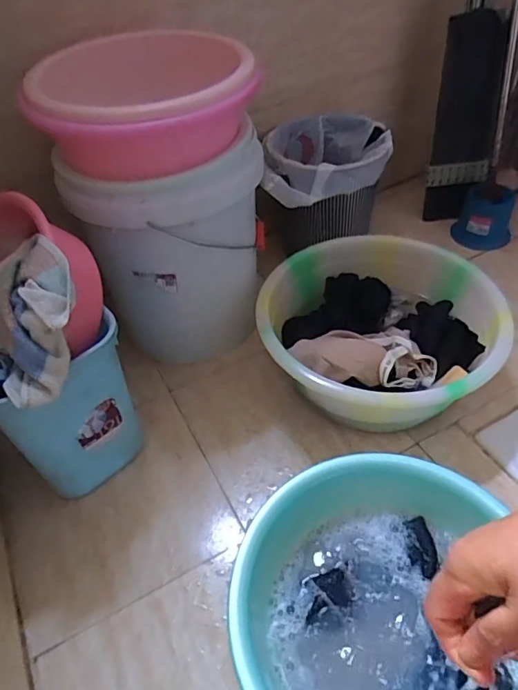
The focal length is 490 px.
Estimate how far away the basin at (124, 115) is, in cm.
68.1
